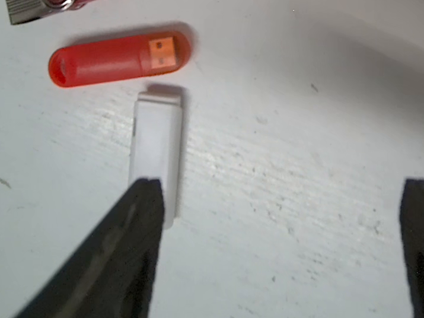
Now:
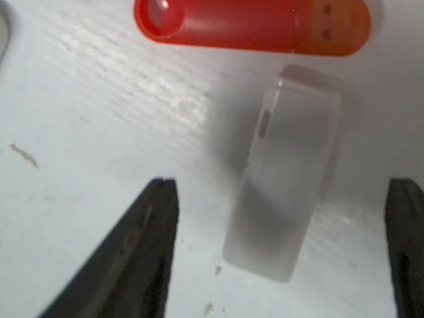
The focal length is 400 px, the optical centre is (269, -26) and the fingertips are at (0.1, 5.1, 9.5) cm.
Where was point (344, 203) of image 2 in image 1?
[199, 170]
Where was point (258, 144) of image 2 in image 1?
[134, 140]
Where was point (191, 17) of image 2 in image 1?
[82, 67]
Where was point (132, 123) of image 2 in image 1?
[63, 145]
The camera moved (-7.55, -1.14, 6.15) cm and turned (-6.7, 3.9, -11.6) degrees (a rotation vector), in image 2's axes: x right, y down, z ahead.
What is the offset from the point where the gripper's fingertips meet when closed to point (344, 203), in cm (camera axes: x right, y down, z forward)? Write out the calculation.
In image 1: (199, 170)
Lens distortion: small
Corrected for the turn = (199, 170) rotated by (6.7, -3.9, 11.6) degrees = (142, 98)
Disparity in x = 142 - 344 = -202 px
Pixels from centre = 142 - 269 = -127 px
Depth = (focal length * move right - pixels from centre * move ahead) / disparity = (400 * (-7.55) - (-127) * 6.15) / (-202) = (-3020 - (-781.05)) / (-202) = -2238.95 / (-202) = 11.1 cm
Right of the camera: about 2.1 cm
Down from the camera: about 5.9 cm
From the fingertips = (right, down, depth) - fingertips = (2.1, 5.9, 11.1) - (0.1, 5.1, 9.5) = (2.0, 0.8, 1.6) cm
Between the fingers? maybe
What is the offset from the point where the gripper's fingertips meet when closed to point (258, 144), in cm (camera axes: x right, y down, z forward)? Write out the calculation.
In image 1: (134, 140)
Lens distortion: small
Corrected for the turn = (134, 140) rotated by (6.7, -3.9, 11.6) degrees = (83, 59)
Disparity in x = 83 - 258 = -175 px
Pixels from centre = 83 - 269 = -186 px
Depth = (focal length * move right - pixels from centre * move ahead) / disparity = (400 * (-7.55) - (-186) * 6.15) / (-175) = (-3020 - (-1143.9)) / (-175) = -1876.1 / (-175) = 10.7 cm
Right of the camera: about -0.3 cm
Down from the camera: about 4.3 cm
From the fingertips = (right, down, depth) - fingertips = (-0.3, 4.3, 10.7) - (0.1, 5.1, 9.5) = (-0.4, -0.8, 1.2) cm
Between the fingers? maybe
